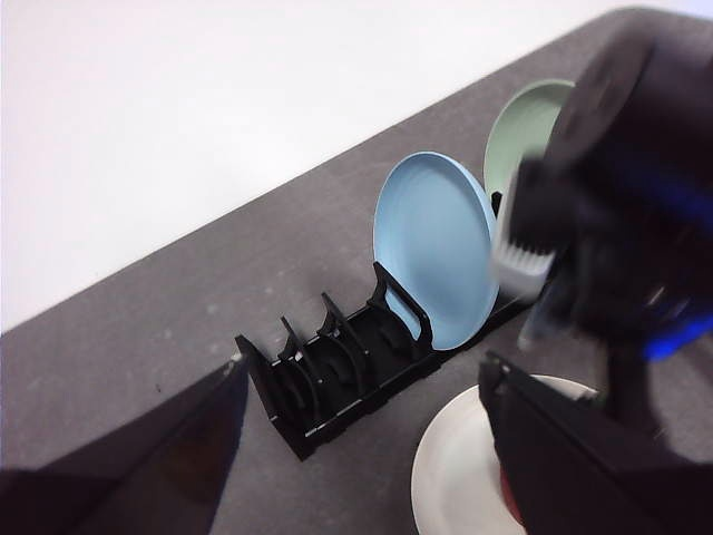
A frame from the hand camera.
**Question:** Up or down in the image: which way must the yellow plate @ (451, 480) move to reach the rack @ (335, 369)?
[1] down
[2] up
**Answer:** 2

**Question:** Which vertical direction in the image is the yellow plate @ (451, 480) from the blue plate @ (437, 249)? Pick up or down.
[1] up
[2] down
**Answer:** 2

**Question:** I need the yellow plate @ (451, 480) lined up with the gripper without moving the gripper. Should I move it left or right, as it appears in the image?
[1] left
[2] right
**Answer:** 1

